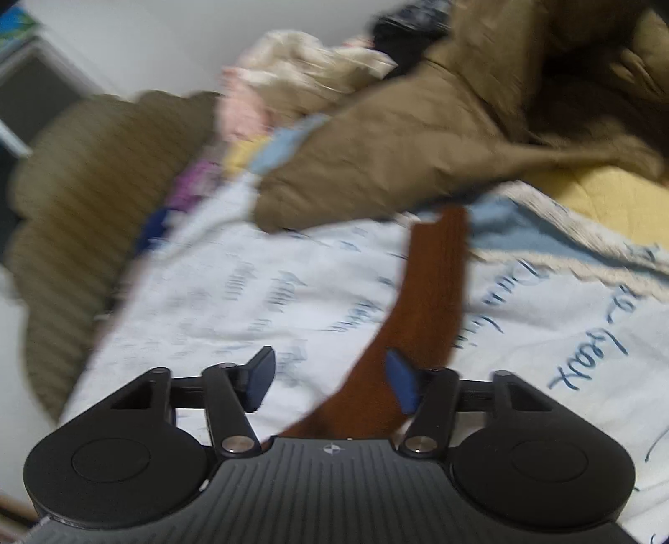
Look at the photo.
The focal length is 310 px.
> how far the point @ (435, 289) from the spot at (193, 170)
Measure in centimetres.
110.4 cm
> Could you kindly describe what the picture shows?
The picture shows a tilted view over a black gripper of a bed with a white sheet bearing blue script, on which lie a strip of brown material, a brown padded garment and other heaped fabrics, with a scalloped headboard to the left.
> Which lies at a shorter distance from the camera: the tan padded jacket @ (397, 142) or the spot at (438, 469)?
the spot at (438, 469)
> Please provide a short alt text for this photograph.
A black gripper faces a bed with printed white bedding, rumpled clothing and a long brown item.
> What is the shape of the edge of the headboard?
Scalloped, with rounded curves
